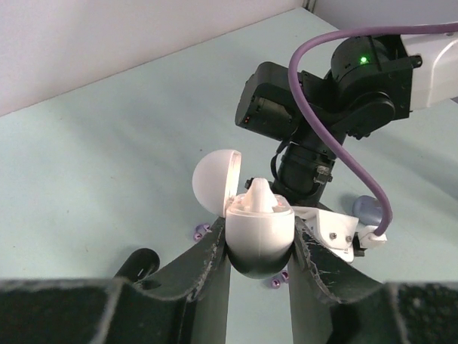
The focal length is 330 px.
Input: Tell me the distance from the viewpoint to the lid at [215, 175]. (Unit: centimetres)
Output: 11.6 cm.
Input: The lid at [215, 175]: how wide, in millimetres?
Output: 17 mm.
